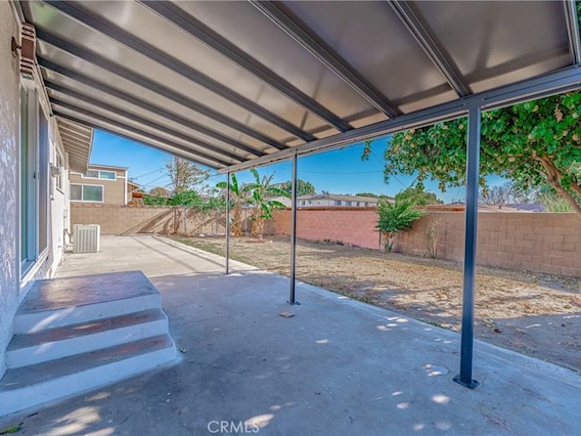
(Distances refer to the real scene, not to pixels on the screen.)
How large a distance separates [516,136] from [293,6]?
11.3ft

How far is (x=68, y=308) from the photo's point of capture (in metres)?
2.99

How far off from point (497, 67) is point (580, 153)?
218 cm

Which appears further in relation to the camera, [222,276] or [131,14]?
[222,276]

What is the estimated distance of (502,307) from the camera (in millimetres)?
5091

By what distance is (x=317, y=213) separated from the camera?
15786 millimetres

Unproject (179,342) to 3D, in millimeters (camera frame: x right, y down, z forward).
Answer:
(-1232, 1384, 3397)

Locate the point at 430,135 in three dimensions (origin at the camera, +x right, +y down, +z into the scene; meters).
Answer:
(2.26, -1.33, 4.83)

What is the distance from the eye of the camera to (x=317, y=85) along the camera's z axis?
3029 millimetres

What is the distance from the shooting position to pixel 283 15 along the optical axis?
2.23m

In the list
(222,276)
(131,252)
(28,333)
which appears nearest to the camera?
(28,333)

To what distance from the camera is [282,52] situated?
2.65m

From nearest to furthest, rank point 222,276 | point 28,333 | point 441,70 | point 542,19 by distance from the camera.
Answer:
point 542,19
point 441,70
point 28,333
point 222,276

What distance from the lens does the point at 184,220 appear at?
18.2m

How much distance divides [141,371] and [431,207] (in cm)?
1215

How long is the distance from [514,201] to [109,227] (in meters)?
27.8

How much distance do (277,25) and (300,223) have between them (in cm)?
1484

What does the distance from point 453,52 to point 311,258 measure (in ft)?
28.1

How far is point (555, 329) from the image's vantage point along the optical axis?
4.13 metres

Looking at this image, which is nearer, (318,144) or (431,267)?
(318,144)

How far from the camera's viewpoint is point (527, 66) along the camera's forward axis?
2.17 metres

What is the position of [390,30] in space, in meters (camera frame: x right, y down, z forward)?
(0.74, -1.38, 2.21)

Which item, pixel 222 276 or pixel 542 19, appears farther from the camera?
pixel 222 276
